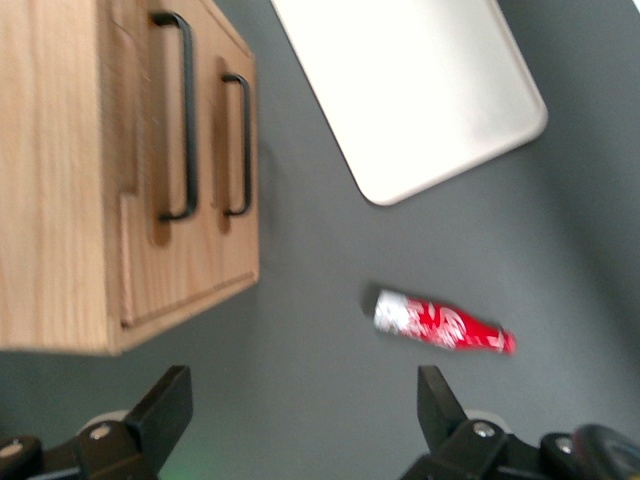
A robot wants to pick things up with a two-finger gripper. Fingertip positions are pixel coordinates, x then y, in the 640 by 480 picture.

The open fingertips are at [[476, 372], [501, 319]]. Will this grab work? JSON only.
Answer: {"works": false, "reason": "off_balance"}

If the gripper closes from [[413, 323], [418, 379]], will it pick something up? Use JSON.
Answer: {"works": false, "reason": "finger_hits_object"}

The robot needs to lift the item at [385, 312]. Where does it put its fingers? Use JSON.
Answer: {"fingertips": [[436, 346], [448, 300]]}

